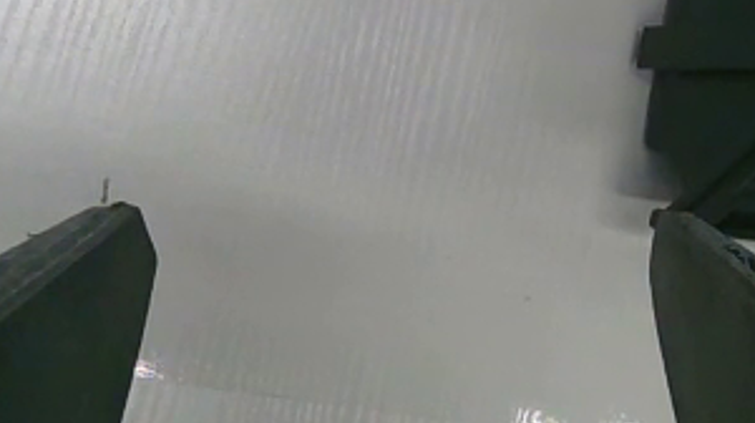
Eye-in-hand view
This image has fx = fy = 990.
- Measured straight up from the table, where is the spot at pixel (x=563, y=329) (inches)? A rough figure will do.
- 0 inches
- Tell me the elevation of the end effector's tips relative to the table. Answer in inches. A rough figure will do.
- 5 inches
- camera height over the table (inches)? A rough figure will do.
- 11 inches
